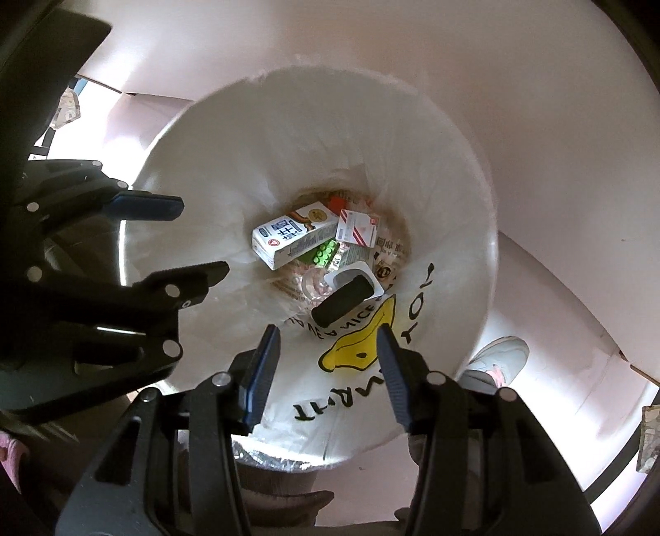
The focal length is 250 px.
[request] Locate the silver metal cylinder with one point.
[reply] not in the image
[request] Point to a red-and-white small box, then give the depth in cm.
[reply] 356,232, 34.5 centimeters
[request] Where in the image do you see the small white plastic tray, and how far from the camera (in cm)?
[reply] 364,270, 31.7 centimeters
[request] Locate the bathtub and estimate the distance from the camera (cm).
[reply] not in view
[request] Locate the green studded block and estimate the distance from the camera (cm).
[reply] 324,256, 38.1 centimeters
